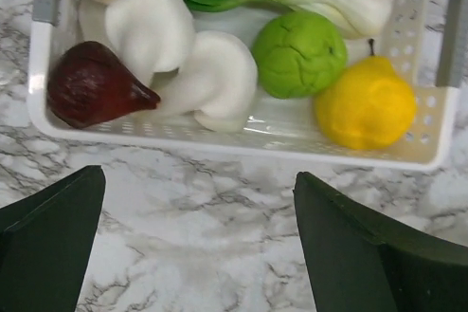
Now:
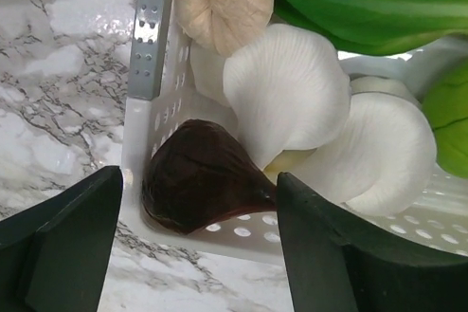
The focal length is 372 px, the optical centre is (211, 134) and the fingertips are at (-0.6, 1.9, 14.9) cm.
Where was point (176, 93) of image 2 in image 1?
[69, 41]
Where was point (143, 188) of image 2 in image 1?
[47, 92]
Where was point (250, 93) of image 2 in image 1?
[126, 29]
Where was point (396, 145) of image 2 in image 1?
[230, 68]
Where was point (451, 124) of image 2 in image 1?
[266, 56]
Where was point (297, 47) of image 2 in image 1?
out of view
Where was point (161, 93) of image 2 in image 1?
[58, 26]
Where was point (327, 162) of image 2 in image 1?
[185, 80]
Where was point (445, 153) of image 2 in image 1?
[265, 75]
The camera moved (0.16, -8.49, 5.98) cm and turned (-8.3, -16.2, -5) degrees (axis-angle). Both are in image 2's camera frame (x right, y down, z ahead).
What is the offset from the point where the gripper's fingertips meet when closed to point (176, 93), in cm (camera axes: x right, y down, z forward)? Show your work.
In image 1: (69, 41)
Lens distortion: small
Corrected for the turn = (69, 41) rotated by (8.3, 16.2, 5) degrees = (187, -19)
Shift in y = -19 - 93 = -112 px
Pixels from centre = -19 - 134 = -153 px
Depth = (focal length * move down - pixels from centre * move ahead) / shift = (372 * (-8.49) - (-153) * 5.98) / (-112) = (-3158.28 - (-914.94)) / (-112) = -2243.34 / (-112) = 20.0 cm
Right of the camera = (x - centre x) * depth / focal length = (176 - 211) * 20.0 / 372 = -1.9 cm
Down from the camera = (y - centre y) * depth / focal length = (93 - 134) * 20.0 / 372 = -2.2 cm
From the fingertips = (right, down, depth) - fingertips = (-1.9, -2.2, 20.0) - (-0.6, 1.9, 14.9) = (-1.3, -4.1, 5.1) cm
If I closed now, would that point be between the fingertips? no
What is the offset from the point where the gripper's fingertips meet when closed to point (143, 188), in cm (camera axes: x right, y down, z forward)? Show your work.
In image 1: (47, 92)
Lens distortion: small
Corrected for the turn = (47, 92) rotated by (8.3, 16.2, 5) degrees = (165, 32)
Shift in y = 32 - 188 = -156 px
Pixels from centre = 32 - 134 = -102 px
Depth = (focal length * move down - pixels from centre * move ahead) / shift = (372 * (-8.49) - (-102) * 5.98) / (-156) = (-3158.28 - (-609.96)) / (-156) = -2548.32 / (-156) = 16.3 cm
Right of the camera = (x - centre x) * depth / focal length = (143 - 211) * 16.3 / 372 = -3.0 cm
Down from the camera = (y - centre y) * depth / focal length = (188 - 134) * 16.3 / 372 = 2.4 cm
From the fingertips = (right, down, depth) - fingertips = (-3.0, 2.4, 16.3) - (-0.6, 1.9, 14.9) = (-2.4, 0.5, 1.4) cm
If I closed now, would that point be between the fingertips? maybe
